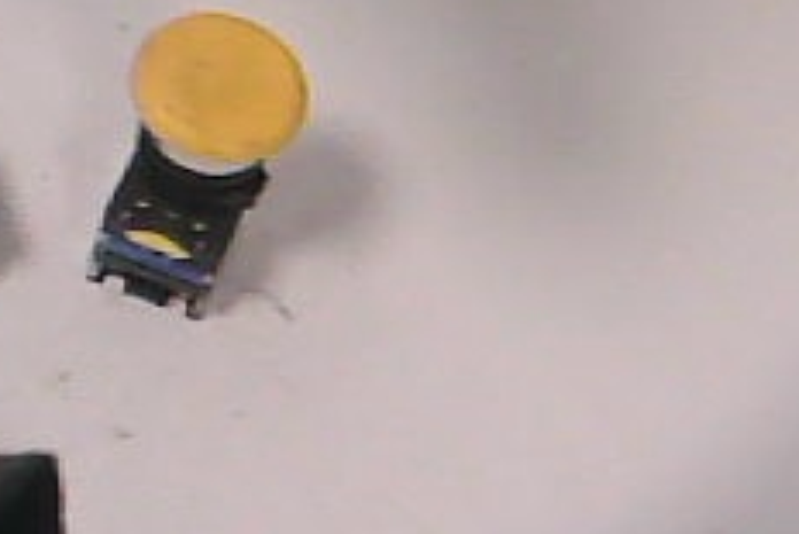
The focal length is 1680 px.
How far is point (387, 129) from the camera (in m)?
0.469
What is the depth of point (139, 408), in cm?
40.0
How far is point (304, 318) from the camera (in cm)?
42.9
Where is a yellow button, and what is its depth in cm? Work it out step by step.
Position in the image: (222, 91)
Edge pixels: (136, 91), (304, 91)
Apparent size = 304 - 136 = 168 px
Physical size: about 3.5 cm
Distance from the camera = focal length * physical size / apparent size = 1680 * 3.5 / 168 = 35.0 cm
